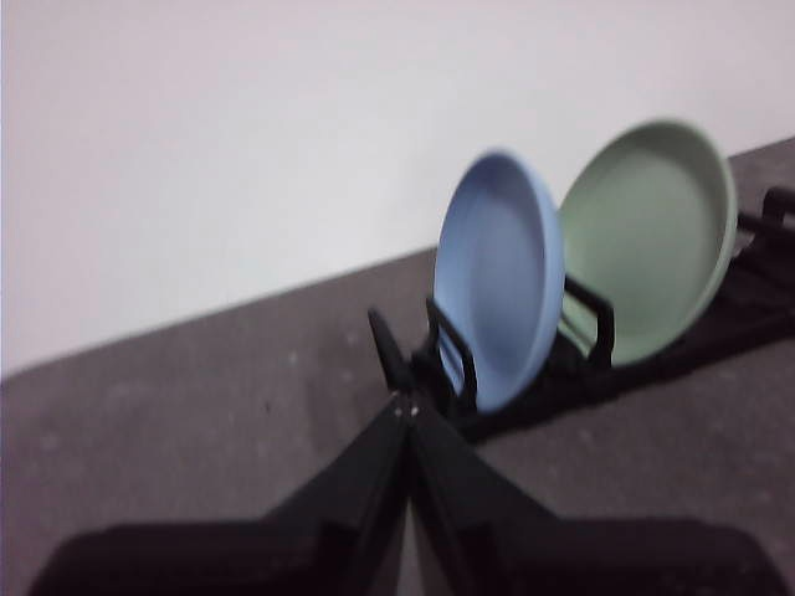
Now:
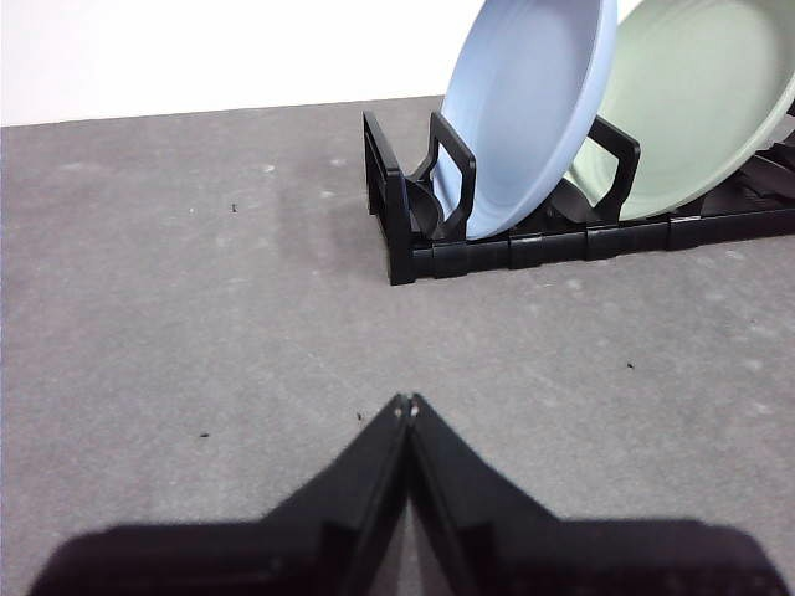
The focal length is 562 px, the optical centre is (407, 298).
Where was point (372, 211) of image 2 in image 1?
[390, 389]
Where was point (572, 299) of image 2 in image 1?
[586, 454]
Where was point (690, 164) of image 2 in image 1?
[661, 306]
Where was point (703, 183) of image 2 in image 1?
[676, 327]
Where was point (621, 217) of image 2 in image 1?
[613, 365]
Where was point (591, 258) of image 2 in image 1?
[596, 403]
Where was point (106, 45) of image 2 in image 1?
[136, 272]
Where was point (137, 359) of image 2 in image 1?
hidden
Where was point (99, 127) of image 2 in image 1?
[138, 343]
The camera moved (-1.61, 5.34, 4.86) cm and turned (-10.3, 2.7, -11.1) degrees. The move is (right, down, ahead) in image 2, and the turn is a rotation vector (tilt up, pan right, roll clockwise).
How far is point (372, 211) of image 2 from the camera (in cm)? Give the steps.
Same point in image 1: (390, 389)
Lens distortion: small
Corrected for the turn = (390, 389) rotated by (10.3, -2.7, 11.1) degrees = (357, 280)
Disparity in y = 280 − 211 = 69 px
Pixels from centre = 280 − 298 = -18 px
Depth = (focal length × move down − pixels from centre × move ahead) ÷ disparity = (562 × 5.34 − (-18) × 4.86) ÷ 69 = (3001.08 − (-87.48)) ÷ 69 = 3088.56 ÷ 69 = 44.8 cm
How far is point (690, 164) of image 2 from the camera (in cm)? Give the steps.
Same point in image 1: (661, 306)
Lens distortion: small
Corrected for the turn = (661, 306) rotated by (10.3, -2.7, 11.1) degrees = (635, 252)
Disparity in y = 252 − 164 = 88 px
Pixels from centre = 252 − 298 = -46 px
Depth = (focal length × move down − pixels from centre × move ahead) ÷ disparity = (562 × 5.34 − (-46) × 4.86) ÷ 88 = (3001.08 − (-223.56)) ÷ 88 = 3224.64 ÷ 88 = 36.6 cm
